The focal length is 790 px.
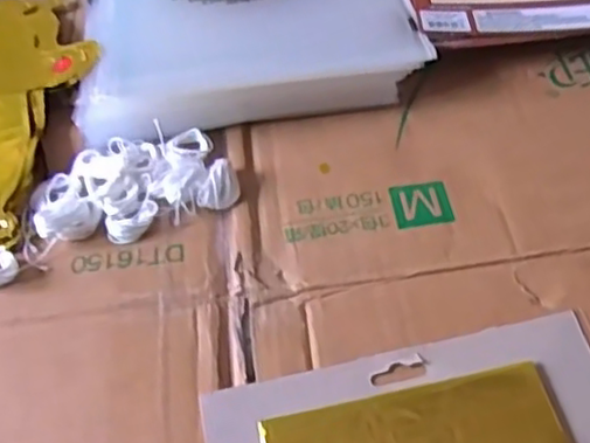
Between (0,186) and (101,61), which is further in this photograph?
(101,61)

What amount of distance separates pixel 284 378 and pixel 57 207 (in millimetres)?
175

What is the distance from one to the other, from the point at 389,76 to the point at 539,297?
0.580ft

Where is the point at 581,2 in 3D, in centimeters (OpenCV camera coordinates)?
(19.9, -15.2, 53.8)

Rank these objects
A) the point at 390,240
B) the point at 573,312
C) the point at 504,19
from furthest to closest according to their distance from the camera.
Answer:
the point at 504,19, the point at 390,240, the point at 573,312

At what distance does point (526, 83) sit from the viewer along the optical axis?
526mm

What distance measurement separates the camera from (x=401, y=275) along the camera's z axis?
0.432 m

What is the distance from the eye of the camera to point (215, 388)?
0.401 metres

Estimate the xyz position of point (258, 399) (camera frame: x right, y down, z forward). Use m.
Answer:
(-0.018, 0.088, 0.395)

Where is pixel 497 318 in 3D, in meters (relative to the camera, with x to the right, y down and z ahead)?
(0.105, 0.050, 0.408)

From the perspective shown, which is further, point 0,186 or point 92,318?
point 0,186

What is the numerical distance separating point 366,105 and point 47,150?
0.210 meters

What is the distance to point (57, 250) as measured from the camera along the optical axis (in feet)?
1.538

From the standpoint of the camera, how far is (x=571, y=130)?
19.34 inches

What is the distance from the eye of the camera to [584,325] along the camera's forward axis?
40.1cm

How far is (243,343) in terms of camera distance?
0.417 m

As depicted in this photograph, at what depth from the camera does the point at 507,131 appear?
0.498m

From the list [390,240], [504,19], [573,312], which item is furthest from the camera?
[504,19]

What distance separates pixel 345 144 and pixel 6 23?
0.986ft

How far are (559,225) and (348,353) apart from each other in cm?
14.4

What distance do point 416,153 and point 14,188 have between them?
0.812 feet

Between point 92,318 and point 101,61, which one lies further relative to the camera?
point 101,61

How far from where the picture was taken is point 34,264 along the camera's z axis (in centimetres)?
46.1
